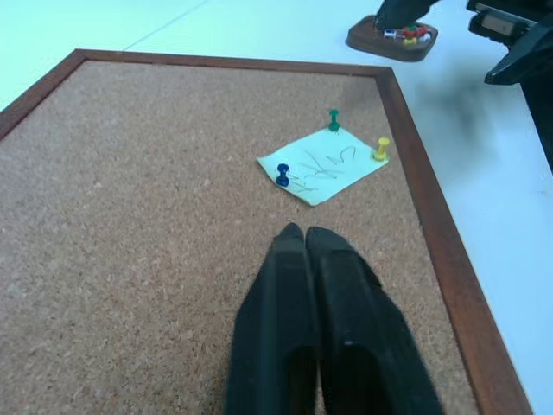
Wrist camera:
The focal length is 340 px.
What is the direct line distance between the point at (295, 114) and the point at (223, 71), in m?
0.091 m

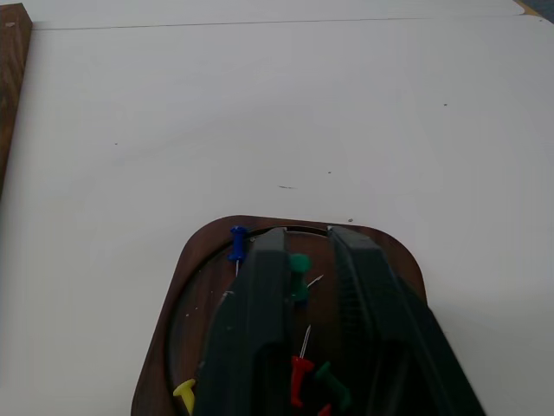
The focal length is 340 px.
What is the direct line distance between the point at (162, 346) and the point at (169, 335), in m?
0.004 m

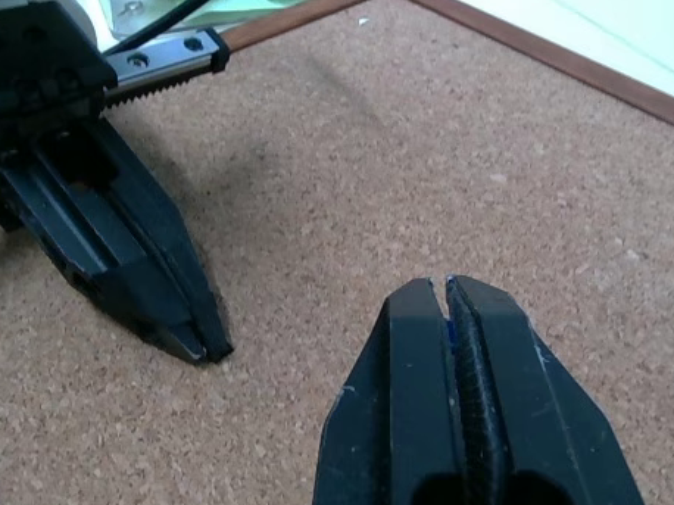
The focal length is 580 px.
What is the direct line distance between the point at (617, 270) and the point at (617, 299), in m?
0.013 m

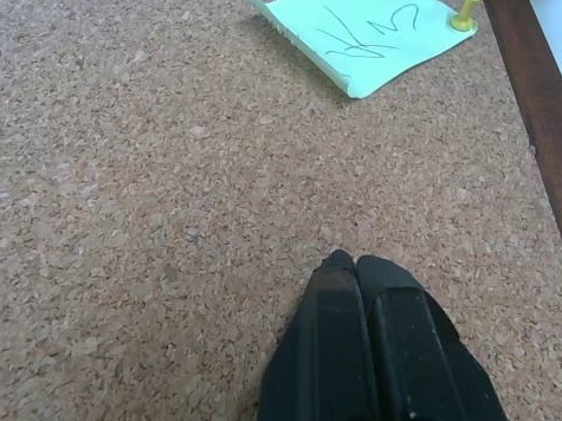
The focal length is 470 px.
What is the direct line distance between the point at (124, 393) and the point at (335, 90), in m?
0.101 m

